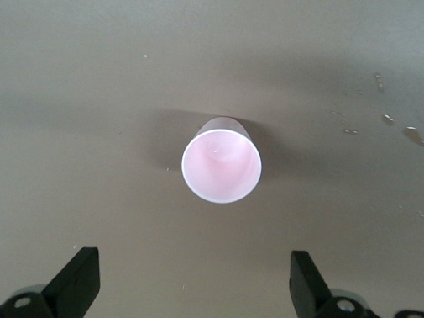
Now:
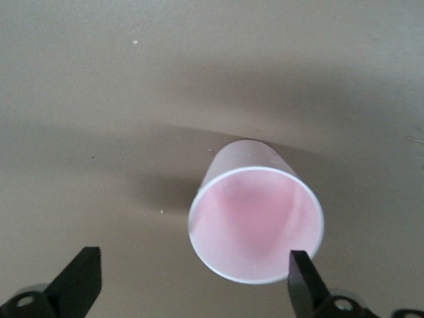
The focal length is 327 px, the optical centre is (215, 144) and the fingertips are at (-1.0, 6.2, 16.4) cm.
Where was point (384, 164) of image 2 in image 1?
[317, 130]
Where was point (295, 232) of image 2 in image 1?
[248, 176]
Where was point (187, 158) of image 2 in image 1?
[180, 131]
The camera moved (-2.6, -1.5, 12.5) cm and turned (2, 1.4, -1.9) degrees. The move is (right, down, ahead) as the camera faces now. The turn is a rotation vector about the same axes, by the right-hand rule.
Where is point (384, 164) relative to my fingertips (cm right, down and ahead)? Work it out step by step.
In image 1: (317, 130)
Lens distortion: small
With the camera's turn undone = (317, 130) rotated by (-2, -1.4, 1.9) degrees = (308, 145)
Disparity in x = 308 - 384 = -76 px
Pixels from centre = 308 - 215 = 93 px
Depth = (focal length × move right - pixels from centre × move ahead) / disparity = (327 × (-2.6) - 93 × 12.5) / (-76) = (-850.2 - 1162.5) / (-76) = -2012.7 / (-76) = 26.5 cm
Right of the camera = (x - centre x) × depth / focal length = (384 - 215) × 26.5 / 327 = 13.7 cm
Down from the camera = (y - centre y) × depth / focal length = (164 - 144) × 26.5 / 327 = 1.6 cm
Offset = (right, down, depth) - fingertips = (13.7, 1.6, 26.5) - (-1.0, 6.2, 16.4) = (14.7, -4.6, 10.1) cm
Would the fingertips close on that exact spot? no
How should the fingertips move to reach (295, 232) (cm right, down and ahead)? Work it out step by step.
In image 1: (248, 176)
Lens distortion: small
With the camera's turn undone = (248, 176) rotated by (-2, -1.4, 1.9) degrees = (239, 188)
Disparity in x = 239 - 295 = -56 px
Pixels from centre = 239 - 215 = 24 px
Depth = (focal length × move right - pixels from centre × move ahead) / disparity = (327 × (-2.6) - 24 × 12.5) / (-56) = (-850.2 - 300) / (-56) = -1150.2 / (-56) = 20.5 cm
Right of the camera = (x - centre x) × depth / focal length = (295 - 215) × 20.5 / 327 = 5.0 cm
Down from the camera = (y - centre y) × depth / focal length = (232 - 144) × 20.5 / 327 = 5.5 cm
Offset = (right, down, depth) - fingertips = (5.0, 5.5, 20.5) - (-1.0, 6.2, 16.4) = (6.0, -0.7, 4.1) cm
Would the fingertips close on that exact spot? no
